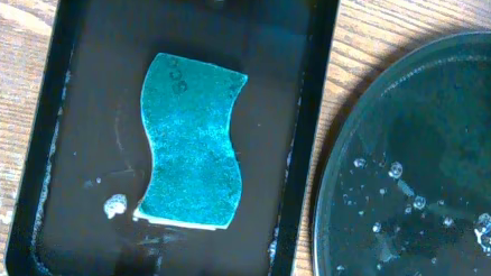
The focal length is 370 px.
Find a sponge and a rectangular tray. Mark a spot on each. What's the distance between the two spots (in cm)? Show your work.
Sponge: at (192, 88), depth ≈ 28.1 cm
Rectangular tray: at (140, 11), depth ≈ 27.4 cm
Difference in the image plane ≈ 6.8 cm
Depth difference = 28.1 - 27.4 = 0.7 cm
Distance = sqrt(difference in the image plane^2 + depth difference^2) = sqrt(6.8^2 + 0.7^2) = 6.8 cm
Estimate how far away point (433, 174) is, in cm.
33.2
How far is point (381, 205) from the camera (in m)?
0.319
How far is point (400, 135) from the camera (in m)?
0.324
